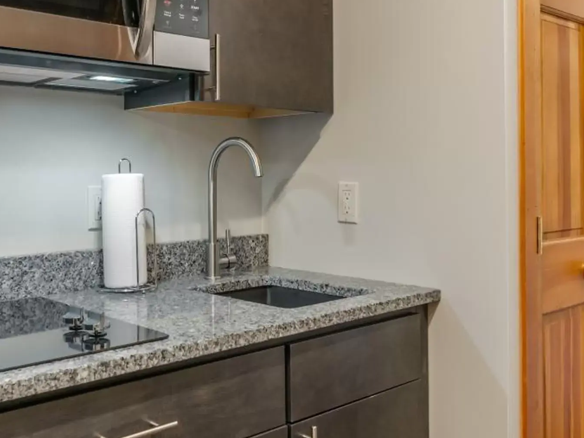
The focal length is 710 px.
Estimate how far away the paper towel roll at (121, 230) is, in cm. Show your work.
Edge pixels: (122, 172), (125, 289)
Actual size ≈ 30.7 cm
Apparent size = √((125 - 122)² + (289 - 172)²) = 117 px
Depth = focal length × actual size / apparent size = 710 × 30.7 / 117 = 186.3 cm
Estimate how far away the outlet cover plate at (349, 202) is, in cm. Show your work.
Edge pixels: (348, 181), (348, 223)
Actual size ≈ 12.3 cm
Apparent size = 223 - 181 = 42 px
Depth = focal length × actual size / apparent size = 710 × 12.3 / 42 = 207.9 cm
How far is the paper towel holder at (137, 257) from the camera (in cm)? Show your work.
Edge pixels: (140, 207), (138, 292)
Actual size ≈ 22.3 cm
Apparent size = √((140 - 138)² + (292 - 207)²) = 85 px
Depth = focal length × actual size / apparent size = 710 × 22.3 / 85 = 186.3 cm
